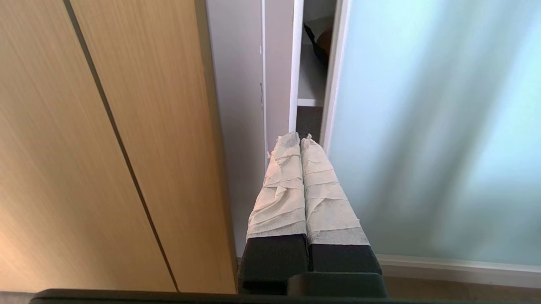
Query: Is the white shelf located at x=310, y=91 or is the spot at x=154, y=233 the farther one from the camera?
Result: The spot at x=154, y=233.
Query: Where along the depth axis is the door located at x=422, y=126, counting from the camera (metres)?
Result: 0.549 m.
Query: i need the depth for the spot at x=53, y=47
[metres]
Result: 0.369 m.
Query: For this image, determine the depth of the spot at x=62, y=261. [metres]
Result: 0.682 m.
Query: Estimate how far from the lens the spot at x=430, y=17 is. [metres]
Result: 0.433 m.
